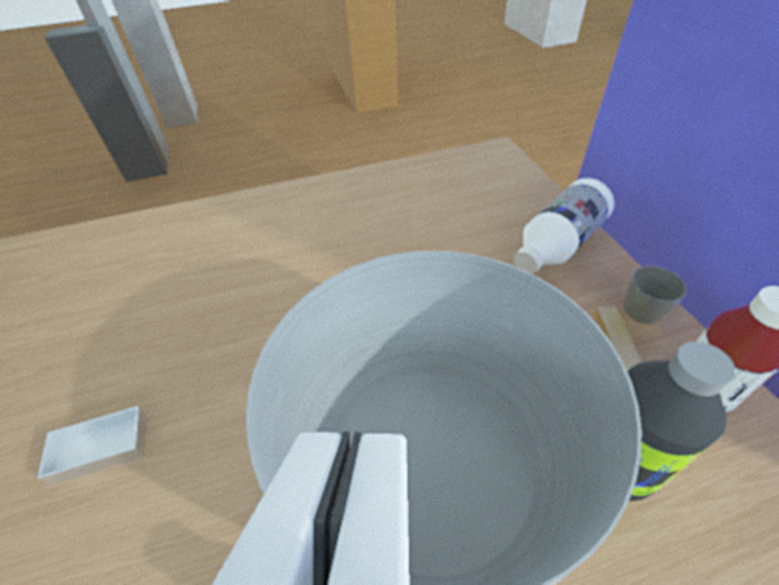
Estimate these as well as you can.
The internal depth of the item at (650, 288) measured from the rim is 0.041 meters.
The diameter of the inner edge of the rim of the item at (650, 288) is 0.049 meters.
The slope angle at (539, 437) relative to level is 60 degrees.
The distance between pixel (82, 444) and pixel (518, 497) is 0.391 meters.
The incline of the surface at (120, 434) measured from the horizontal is 0 degrees.
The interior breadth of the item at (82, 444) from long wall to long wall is 0.039 meters.
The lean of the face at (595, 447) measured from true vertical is 10 degrees.
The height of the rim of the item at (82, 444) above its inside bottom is 0.015 meters.
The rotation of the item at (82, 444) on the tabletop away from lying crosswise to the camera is 18 degrees.
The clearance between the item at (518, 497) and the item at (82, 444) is 0.151 meters.
